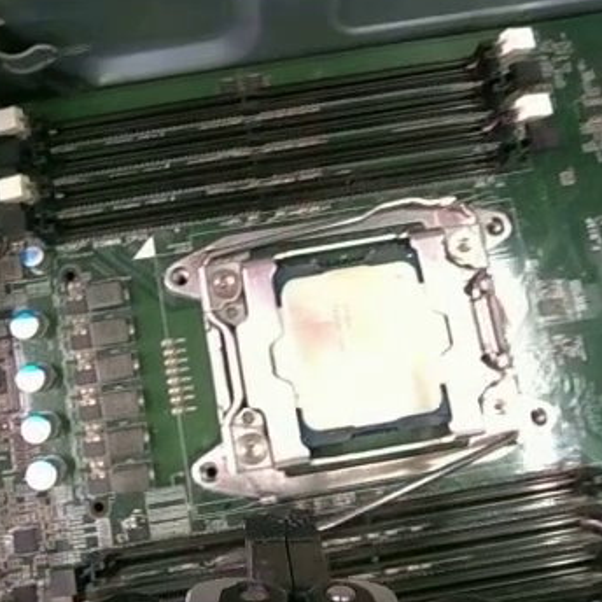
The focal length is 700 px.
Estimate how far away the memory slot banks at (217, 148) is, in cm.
19.6
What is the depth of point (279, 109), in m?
0.211
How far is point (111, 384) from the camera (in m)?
0.197
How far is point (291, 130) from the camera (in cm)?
20.8
